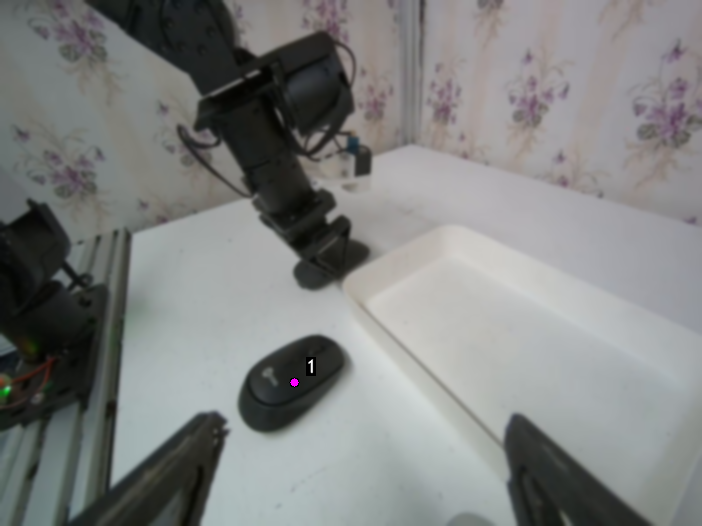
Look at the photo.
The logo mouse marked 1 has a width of 0.059 meters.
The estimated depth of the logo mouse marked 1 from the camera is 0.255 meters.
